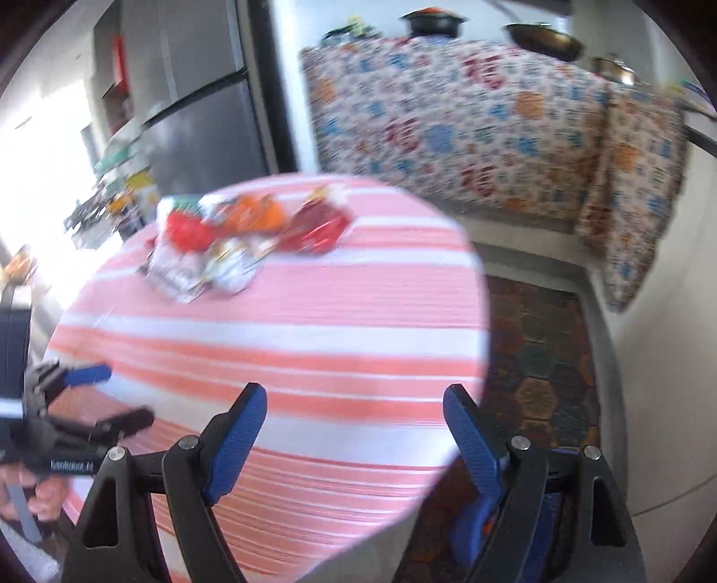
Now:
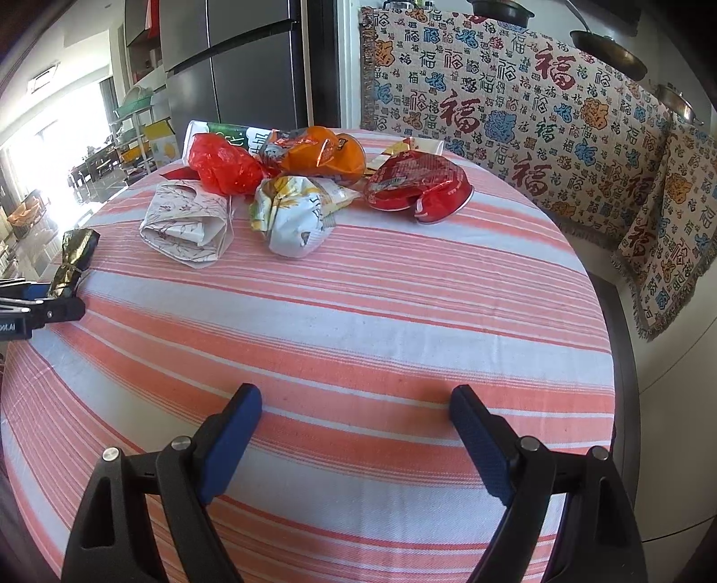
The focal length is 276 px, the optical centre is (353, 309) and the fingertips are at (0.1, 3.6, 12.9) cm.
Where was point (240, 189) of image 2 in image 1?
[198, 249]
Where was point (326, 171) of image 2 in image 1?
[253, 230]
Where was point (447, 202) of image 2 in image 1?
[329, 238]
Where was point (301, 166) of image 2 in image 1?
[236, 229]
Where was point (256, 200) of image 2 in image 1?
[206, 259]
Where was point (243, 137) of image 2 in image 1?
[198, 207]
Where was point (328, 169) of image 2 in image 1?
[254, 229]
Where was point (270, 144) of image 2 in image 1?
[215, 213]
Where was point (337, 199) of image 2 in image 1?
[260, 250]
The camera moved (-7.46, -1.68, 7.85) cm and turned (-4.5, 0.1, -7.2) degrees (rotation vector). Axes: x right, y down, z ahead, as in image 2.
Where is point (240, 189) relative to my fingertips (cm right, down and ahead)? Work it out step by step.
Same point in image 1: (198, 249)
Lens distortion: too large to triangulate
Depth by eye ≈ 17.4 cm
Right of the camera ≈ -8.2 cm
Down from the camera ≈ -8.6 cm
Offset = (right, down, depth) - fingertips = (-8.2, -8.6, 17.4) - (0.1, 3.6, 12.9) = (-8.3, -12.2, 4.5) cm
Would the fingertips close on that exact spot? no
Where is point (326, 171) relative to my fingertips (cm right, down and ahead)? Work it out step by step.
Same point in image 1: (253, 230)
Lens distortion: too large to triangulate
Depth by eye ≈ 17.9 cm
Right of the camera ≈ -2.0 cm
Down from the camera ≈ -9.8 cm
Offset = (right, down, depth) - fingertips = (-2.0, -9.8, 17.9) - (0.1, 3.6, 12.9) = (-2.1, -13.4, 5.0) cm
Would the fingertips close on that exact spot? no
